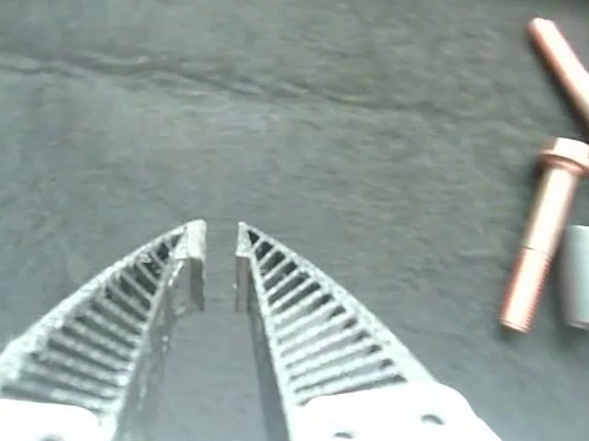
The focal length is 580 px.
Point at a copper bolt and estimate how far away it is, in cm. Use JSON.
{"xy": [568, 159], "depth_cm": 20.5}
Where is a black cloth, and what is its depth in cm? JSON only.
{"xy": [112, 47], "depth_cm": 21.9}
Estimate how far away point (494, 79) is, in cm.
22.4
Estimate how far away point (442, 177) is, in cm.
21.2
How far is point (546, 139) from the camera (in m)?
0.219
